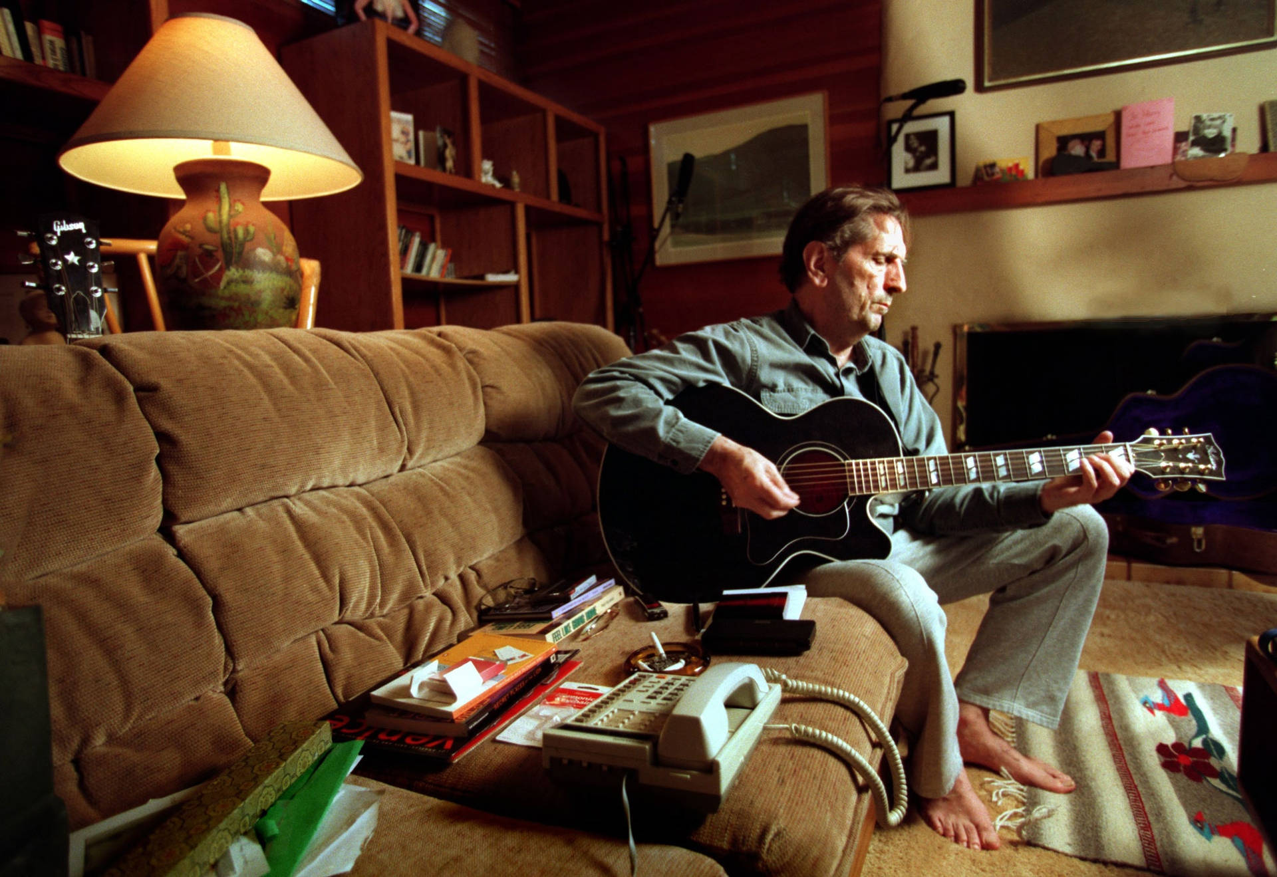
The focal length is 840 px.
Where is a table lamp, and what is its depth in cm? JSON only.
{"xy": [213, 163], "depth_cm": 136.5}
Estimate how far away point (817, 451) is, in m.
1.40
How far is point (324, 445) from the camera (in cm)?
114.1
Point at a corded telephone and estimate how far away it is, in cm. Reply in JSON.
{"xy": [702, 735], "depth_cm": 75.7}
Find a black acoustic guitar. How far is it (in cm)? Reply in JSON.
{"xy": [829, 488], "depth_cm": 138.6}
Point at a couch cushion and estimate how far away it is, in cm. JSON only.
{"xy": [294, 410], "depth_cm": 111.4}
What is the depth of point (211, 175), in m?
1.36
